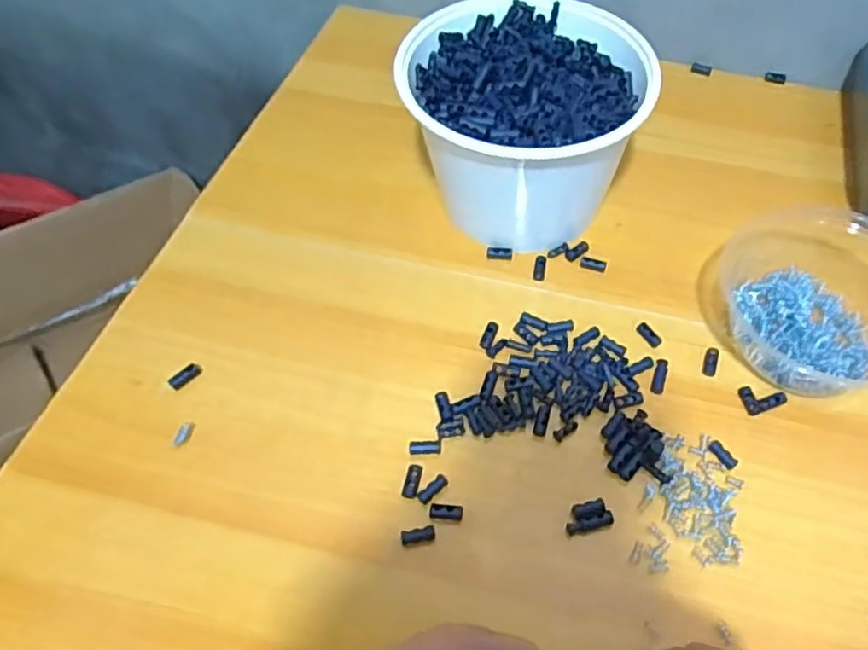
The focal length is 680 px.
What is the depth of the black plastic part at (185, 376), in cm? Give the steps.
Edge pixels: (170, 387), (199, 365)
True size ~ 2.3 cm
Apparent size = sqrt((199 - 170)**2 + (387 - 365)**2) = 36 px
Depth = focal length * true size / apparent size = 680 * 2.3 / 36 = 43.4 cm
